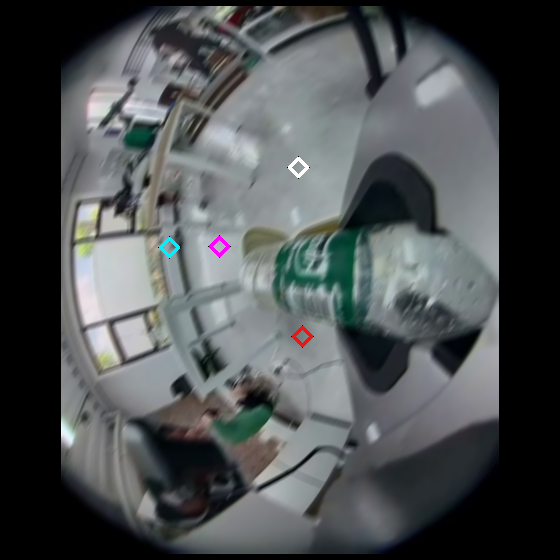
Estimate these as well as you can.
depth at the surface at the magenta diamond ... 1.369 metres.
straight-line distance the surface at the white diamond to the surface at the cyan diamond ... 2.824 metres.
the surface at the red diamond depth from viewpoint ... 0.899 metres.
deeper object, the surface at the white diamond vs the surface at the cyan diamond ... The surface at the cyan diamond.
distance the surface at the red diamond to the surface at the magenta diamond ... 1.252 metres.
